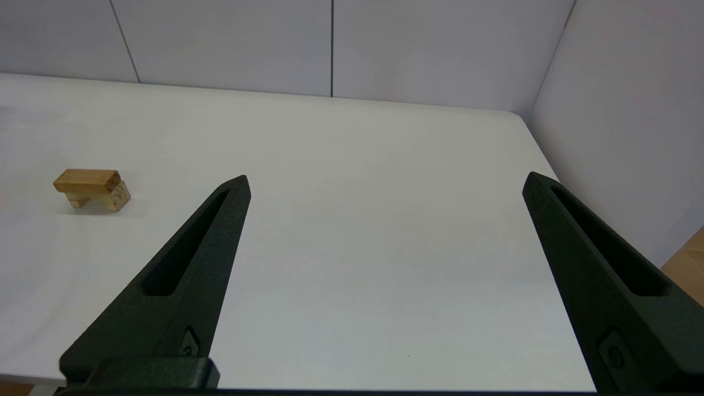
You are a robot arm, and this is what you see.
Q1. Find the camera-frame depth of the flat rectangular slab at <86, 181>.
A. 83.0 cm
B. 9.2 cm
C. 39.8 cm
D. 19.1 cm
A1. C

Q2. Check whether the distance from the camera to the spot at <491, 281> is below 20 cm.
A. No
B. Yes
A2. A

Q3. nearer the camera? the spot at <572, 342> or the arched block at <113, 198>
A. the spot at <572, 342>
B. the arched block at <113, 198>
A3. A

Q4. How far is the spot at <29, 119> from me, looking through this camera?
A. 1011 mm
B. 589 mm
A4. B

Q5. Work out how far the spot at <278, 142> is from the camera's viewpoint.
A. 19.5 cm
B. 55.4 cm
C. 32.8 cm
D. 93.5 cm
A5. B

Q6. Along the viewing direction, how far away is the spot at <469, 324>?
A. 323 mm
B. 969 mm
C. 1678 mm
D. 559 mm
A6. A

